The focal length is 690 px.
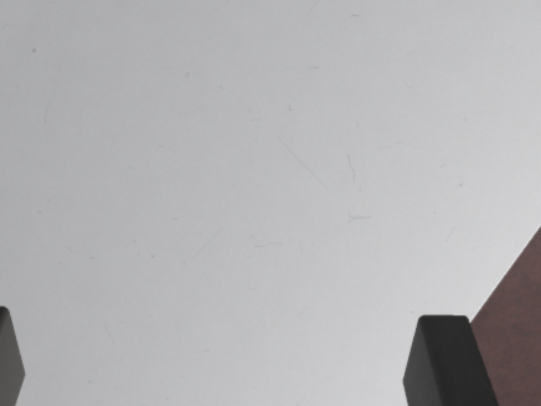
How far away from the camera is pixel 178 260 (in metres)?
0.306

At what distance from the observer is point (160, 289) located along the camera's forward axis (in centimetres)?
31.6

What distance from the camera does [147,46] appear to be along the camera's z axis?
0.252 meters

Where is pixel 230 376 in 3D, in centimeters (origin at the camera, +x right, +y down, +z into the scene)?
(-2.1, 8.9, 34.9)

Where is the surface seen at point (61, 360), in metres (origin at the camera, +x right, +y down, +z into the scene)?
(-0.104, 0.079, 0.338)

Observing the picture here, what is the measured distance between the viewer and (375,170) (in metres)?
0.285

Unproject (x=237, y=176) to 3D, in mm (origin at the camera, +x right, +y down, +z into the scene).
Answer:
(-14, -11, 284)

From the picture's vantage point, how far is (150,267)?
1.011 feet

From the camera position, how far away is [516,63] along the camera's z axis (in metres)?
0.262

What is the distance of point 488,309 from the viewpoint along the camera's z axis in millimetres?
1153

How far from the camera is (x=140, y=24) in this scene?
247 millimetres

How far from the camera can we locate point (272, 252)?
306 millimetres
